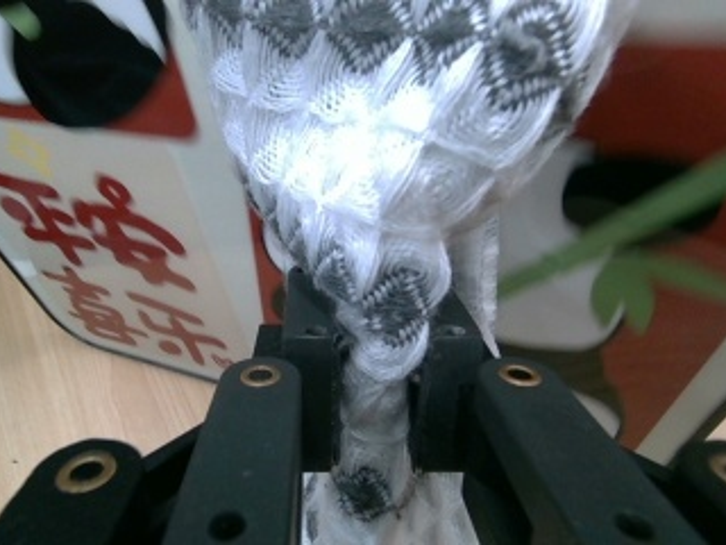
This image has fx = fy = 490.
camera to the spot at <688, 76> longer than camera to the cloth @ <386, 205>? yes
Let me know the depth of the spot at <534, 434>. around 6.2 centimetres
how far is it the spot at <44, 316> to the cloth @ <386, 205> around 31.0 centimetres
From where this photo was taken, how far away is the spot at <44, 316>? around 29.8 centimetres
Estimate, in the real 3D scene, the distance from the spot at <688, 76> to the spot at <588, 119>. around 1.7 centimetres
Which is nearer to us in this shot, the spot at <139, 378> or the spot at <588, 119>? the spot at <588, 119>
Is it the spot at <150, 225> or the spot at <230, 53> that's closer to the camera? the spot at <230, 53>
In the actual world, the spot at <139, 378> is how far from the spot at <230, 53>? around 23.8 centimetres
